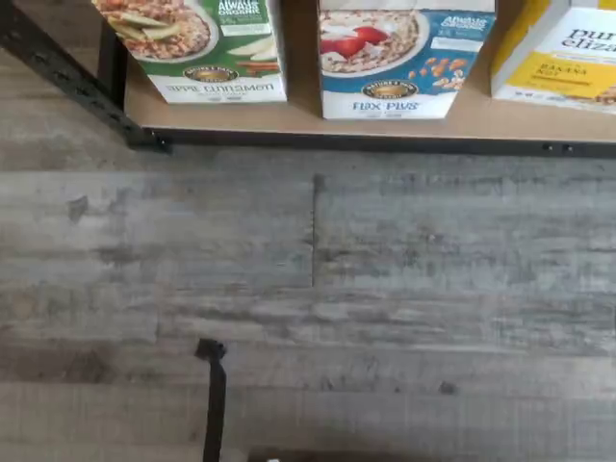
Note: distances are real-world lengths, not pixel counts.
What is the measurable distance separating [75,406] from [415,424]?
0.390 meters

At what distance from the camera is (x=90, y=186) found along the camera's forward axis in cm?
69.6

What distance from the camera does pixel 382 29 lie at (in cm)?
42.8

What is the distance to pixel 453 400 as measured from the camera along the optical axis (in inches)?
25.72

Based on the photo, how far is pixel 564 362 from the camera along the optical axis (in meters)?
0.651

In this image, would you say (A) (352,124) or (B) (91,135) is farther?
(B) (91,135)

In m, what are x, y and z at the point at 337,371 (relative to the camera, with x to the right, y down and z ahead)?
(0.024, 0.148, 0.663)

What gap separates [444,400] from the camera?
2.145 feet

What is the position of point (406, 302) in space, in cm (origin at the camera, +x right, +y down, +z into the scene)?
(10.4, 7.0, 66.5)

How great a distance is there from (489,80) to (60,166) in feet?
1.645

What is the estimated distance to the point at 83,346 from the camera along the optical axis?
2.233ft

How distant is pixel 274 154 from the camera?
27.14 inches

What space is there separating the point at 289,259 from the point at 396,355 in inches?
6.48

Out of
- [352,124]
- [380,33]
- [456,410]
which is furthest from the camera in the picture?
[456,410]

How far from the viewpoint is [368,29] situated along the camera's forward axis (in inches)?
16.80

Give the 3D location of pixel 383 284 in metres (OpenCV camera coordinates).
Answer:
(0.078, 0.049, 0.668)

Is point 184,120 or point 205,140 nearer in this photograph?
point 184,120

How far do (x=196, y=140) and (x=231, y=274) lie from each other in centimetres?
16.0

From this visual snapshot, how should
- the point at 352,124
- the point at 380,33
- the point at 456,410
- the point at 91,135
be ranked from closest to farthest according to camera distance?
the point at 380,33 < the point at 352,124 < the point at 456,410 < the point at 91,135

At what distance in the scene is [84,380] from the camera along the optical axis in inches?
26.68

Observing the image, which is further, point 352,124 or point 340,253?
point 340,253

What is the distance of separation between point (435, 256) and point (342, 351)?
0.503ft

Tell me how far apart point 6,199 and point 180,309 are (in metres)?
0.249
